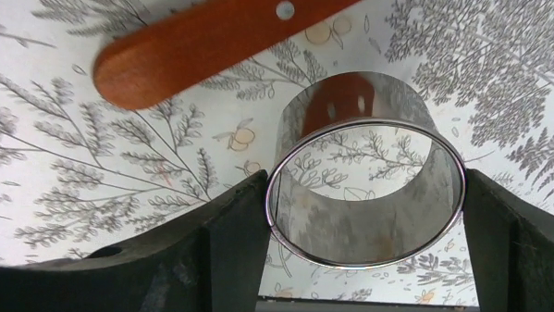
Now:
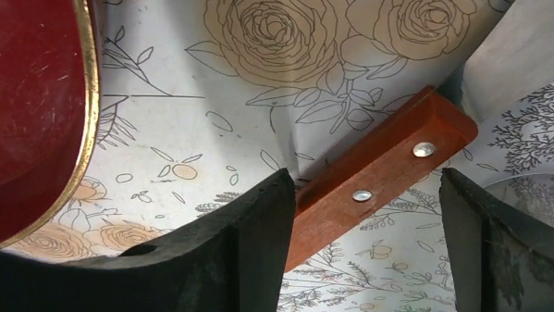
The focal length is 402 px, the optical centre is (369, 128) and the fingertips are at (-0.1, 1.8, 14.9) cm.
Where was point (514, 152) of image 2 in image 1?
[398, 35]
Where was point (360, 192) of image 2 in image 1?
[285, 2]
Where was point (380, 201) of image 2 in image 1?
[286, 30]
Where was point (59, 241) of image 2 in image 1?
out of view
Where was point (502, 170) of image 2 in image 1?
[383, 54]
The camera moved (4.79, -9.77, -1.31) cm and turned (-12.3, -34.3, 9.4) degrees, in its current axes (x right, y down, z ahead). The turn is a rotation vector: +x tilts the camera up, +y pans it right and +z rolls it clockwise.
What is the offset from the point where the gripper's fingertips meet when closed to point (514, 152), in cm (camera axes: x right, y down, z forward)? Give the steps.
In image 1: (398, 35)
Lens distortion: small
Without the rotation = (398, 35) rotated by (12.3, 34.3, -9.4) degrees = (672, -135)
Parallax in y = -135 - 152 = -287 px
Pixels from centre = -135 - 128 = -263 px
Depth = (focal length × move down - pixels from centre × move ahead) / parallax = (402 × (-9.77) - (-263) × (-1.31)) / (-287) = (-3927.54 - 344.53) / (-287) = -4272.07 / (-287) = 14.9 cm
Right of the camera = (x - centre x) × depth / focal length = (514 - 369) × 14.9 / 402 = 5.4 cm
Down from the camera = (y - centre y) × depth / focal length = (152 - 128) × 14.9 / 402 = 0.9 cm
From the fingertips = (right, down, depth) - fingertips = (5.4, 0.9, 14.9) - (-0.1, 1.8, 14.9) = (5.5, -0.9, 0.0) cm
Between the fingers? no
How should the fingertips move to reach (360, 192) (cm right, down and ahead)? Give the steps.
In image 1: (285, 2)
Lens distortion: small
Without the rotation = (285, 2) rotated by (12.3, 34.3, -9.4) degrees = (508, -115)
Parallax in y = -115 - 192 = -307 px
Pixels from centre = -115 - 128 = -243 px
Depth = (focal length × move down - pixels from centre × move ahead) / parallax = (402 × (-9.77) - (-243) × (-1.31)) / (-307) = (-3927.54 - 318.33) / (-307) = -4245.87 / (-307) = 13.8 cm
Right of the camera = (x - centre x) × depth / focal length = (360 - 369) × 13.8 / 402 = -0.3 cm
Down from the camera = (y - centre y) × depth / focal length = (192 - 128) × 13.8 / 402 = 2.2 cm
From the fingertips = (right, down, depth) - fingertips = (-0.3, 2.2, 13.8) - (-0.1, 1.8, 14.9) = (-0.2, 0.4, -1.1) cm
Between the fingers? yes
